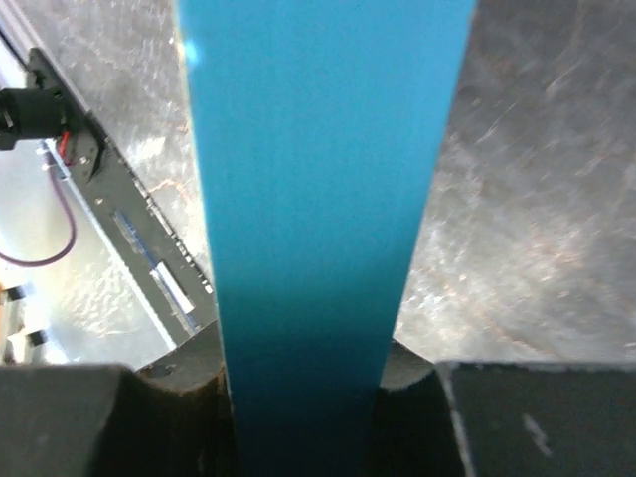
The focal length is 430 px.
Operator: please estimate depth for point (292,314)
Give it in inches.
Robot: Approximately 2.4in.
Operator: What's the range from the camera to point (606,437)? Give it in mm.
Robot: Approximately 32mm.
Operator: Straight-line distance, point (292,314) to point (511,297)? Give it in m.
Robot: Approximately 0.246m.
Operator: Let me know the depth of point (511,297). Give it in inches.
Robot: Approximately 10.7in.
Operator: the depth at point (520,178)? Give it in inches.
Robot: Approximately 10.0in.
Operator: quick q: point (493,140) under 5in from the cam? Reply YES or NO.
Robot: NO.
